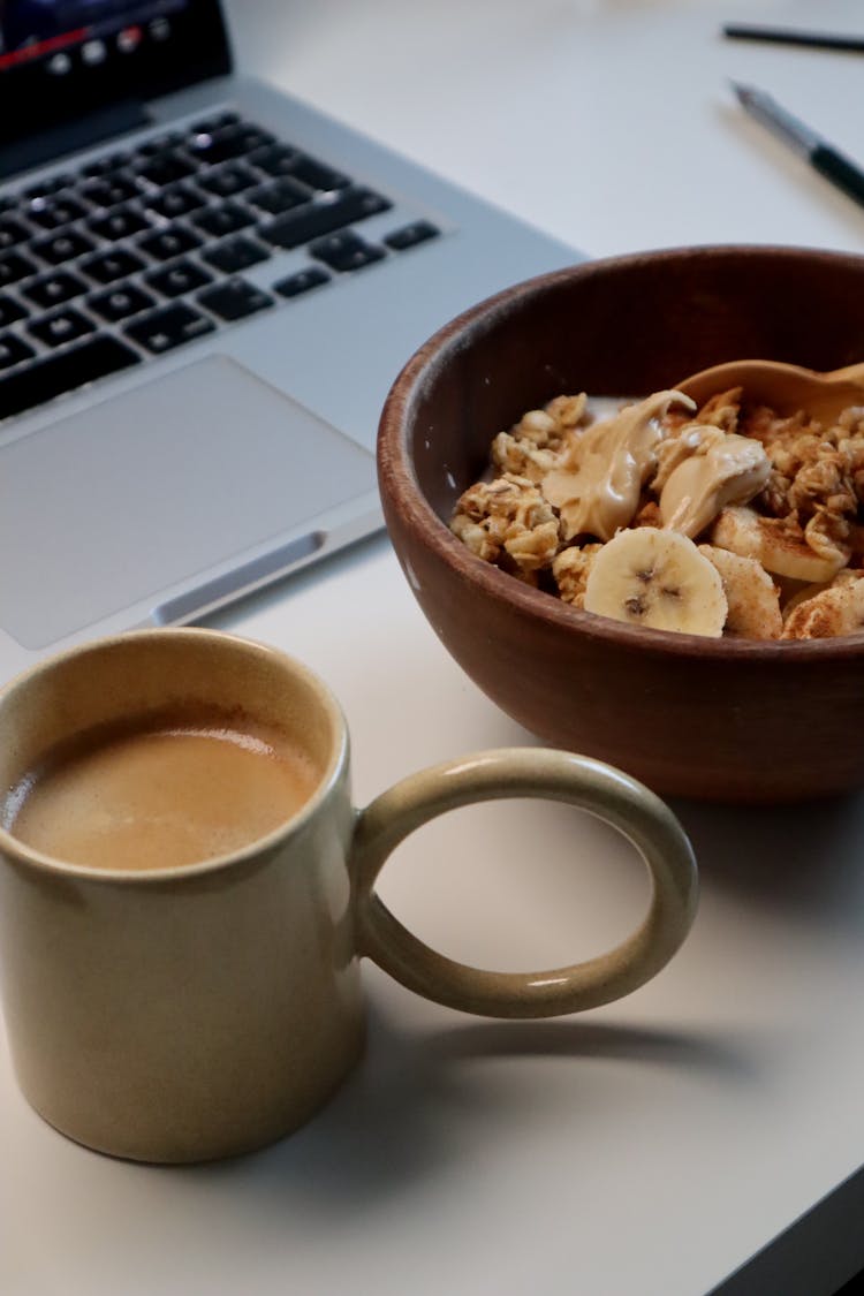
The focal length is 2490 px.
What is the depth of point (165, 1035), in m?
0.46
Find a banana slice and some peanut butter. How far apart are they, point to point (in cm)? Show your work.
Banana slice: at (657, 583), depth: about 50.8 cm
Peanut butter: at (609, 469), depth: about 54.6 cm
Difference in the image plane: about 2.7 cm
Depth difference = 54.6 - 50.8 = 3.8 cm
Distance = sqrt(difference in the image plane^2 + depth difference^2) = sqrt(2.7^2 + 3.8^2) = 4.7 cm
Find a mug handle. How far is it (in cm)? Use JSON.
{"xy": [552, 787], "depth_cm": 45.5}
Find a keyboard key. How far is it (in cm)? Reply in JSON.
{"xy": [323, 218], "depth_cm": 76.4}
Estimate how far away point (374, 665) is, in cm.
59.2
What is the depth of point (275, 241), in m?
0.75
